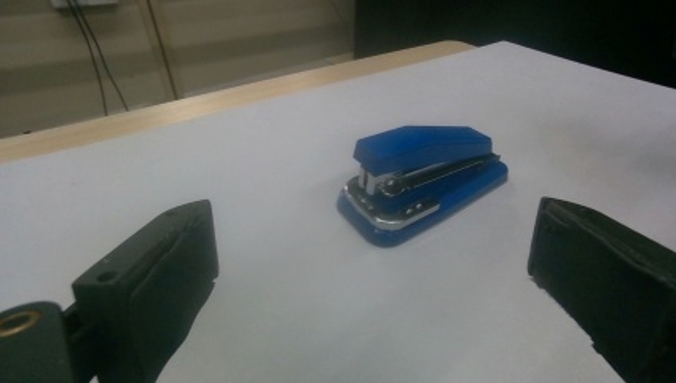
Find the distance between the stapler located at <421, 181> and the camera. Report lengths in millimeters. It's 227 millimetres away.
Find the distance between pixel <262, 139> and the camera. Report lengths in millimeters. It's 311 millimetres away.
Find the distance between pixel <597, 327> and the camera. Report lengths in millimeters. It's 73 millimetres away.
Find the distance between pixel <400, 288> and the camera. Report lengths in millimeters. It's 192 millimetres away.
